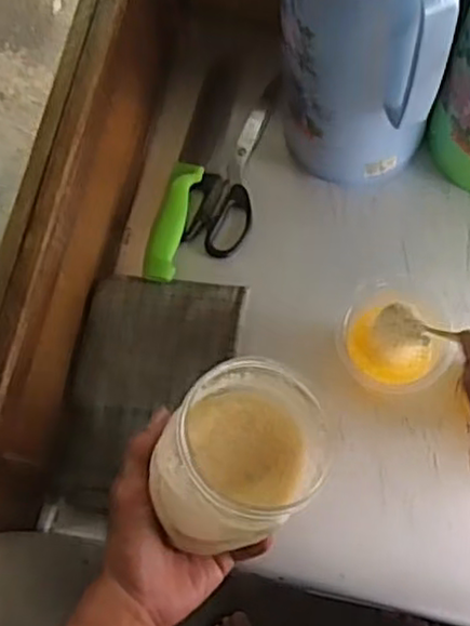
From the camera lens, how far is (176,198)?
0.696m

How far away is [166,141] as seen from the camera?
730 millimetres

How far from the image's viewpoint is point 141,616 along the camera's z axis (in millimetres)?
509

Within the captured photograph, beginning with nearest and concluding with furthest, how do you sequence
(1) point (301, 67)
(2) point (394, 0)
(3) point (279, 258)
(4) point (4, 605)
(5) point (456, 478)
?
(2) point (394, 0) → (1) point (301, 67) → (5) point (456, 478) → (3) point (279, 258) → (4) point (4, 605)

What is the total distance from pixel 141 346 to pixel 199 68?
0.985 ft

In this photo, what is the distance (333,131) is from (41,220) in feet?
0.840

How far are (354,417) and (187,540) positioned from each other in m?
0.202

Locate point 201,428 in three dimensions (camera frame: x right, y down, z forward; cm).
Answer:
(-2.2, 8.0, 51.0)

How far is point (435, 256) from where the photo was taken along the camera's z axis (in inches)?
26.84

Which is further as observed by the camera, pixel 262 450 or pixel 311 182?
pixel 311 182

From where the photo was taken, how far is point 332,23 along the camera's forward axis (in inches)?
19.45

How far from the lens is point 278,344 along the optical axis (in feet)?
2.157

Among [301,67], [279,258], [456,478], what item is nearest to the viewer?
[301,67]

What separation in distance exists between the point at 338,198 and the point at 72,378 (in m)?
0.301

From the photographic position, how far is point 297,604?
4.525 ft

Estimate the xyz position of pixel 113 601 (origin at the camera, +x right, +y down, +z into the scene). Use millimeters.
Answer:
(-81, 196, 505)

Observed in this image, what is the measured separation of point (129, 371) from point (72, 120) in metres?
0.229

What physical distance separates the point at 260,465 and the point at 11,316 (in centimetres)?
19.9

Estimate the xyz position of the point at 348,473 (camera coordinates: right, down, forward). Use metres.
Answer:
(0.101, 0.141, 0.640)

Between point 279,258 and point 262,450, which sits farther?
point 279,258

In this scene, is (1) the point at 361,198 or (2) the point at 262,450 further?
(1) the point at 361,198

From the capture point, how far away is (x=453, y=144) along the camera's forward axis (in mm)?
648

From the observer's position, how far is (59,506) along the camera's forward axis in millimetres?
655
